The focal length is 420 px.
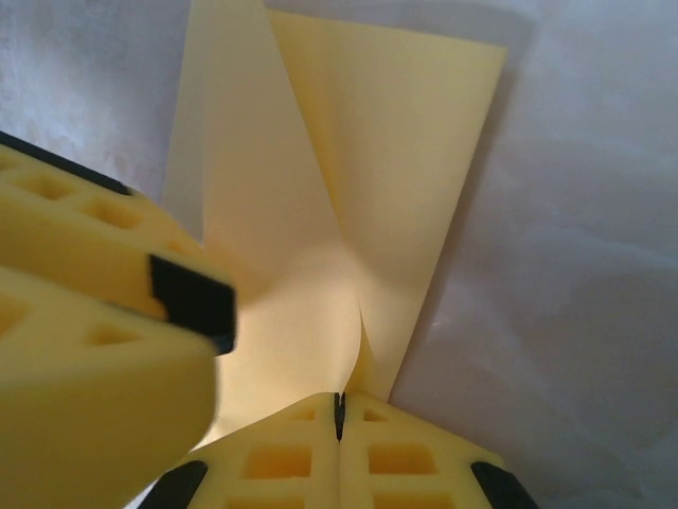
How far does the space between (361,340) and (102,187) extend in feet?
0.205

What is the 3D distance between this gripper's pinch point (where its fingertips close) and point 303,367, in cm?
1.6

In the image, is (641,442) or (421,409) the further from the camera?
(421,409)

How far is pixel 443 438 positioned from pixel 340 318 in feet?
0.107

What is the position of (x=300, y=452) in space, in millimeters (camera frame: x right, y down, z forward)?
(-7, 33, 71)

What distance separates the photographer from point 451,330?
0.077 meters

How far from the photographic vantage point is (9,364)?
0.040 m

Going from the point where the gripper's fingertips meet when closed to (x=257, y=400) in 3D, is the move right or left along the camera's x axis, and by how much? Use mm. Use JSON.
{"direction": "left", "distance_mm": 23}

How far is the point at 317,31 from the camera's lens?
88 mm

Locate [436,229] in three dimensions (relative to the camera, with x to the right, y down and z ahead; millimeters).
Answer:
(18, -5, 77)

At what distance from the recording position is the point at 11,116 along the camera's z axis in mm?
222

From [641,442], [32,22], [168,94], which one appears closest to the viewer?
[641,442]

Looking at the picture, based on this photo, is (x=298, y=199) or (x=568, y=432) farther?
(x=298, y=199)

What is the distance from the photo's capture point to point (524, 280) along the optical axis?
6.8 centimetres

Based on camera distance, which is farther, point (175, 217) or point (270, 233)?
point (175, 217)

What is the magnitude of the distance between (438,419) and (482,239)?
0.036m

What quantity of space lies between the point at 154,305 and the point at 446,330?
5.4 centimetres

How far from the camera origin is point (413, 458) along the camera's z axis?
0.071 meters

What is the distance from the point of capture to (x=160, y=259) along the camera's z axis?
0.234 feet

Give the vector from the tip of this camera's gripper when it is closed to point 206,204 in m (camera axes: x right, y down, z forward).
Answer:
(-0.038, -0.051, 0.025)

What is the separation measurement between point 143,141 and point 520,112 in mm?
121

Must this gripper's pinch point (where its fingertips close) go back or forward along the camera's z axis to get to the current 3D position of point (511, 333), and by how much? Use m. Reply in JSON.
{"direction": "back", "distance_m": 0.023}

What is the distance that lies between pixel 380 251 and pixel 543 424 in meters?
0.042

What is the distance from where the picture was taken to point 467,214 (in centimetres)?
7.3

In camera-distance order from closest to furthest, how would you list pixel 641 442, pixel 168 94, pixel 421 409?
1. pixel 641 442
2. pixel 421 409
3. pixel 168 94

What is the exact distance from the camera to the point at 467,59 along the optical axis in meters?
0.070

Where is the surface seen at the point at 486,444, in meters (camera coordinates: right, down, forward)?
(0.027, 0.034, 0.076)
